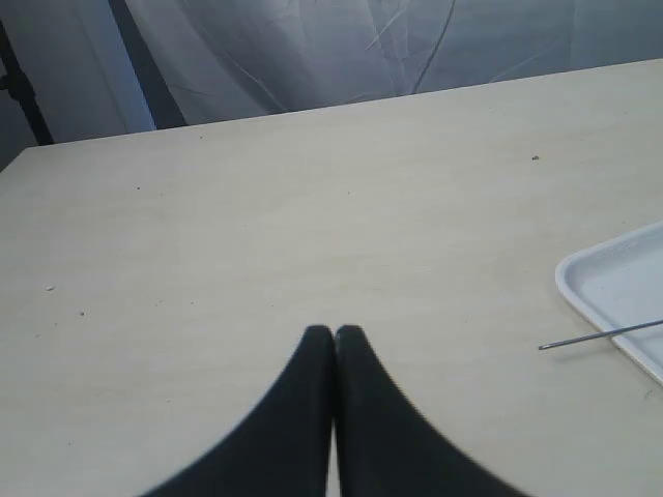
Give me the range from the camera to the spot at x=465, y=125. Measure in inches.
22.6
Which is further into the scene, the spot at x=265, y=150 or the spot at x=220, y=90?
spot at x=220, y=90
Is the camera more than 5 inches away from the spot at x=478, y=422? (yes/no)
yes
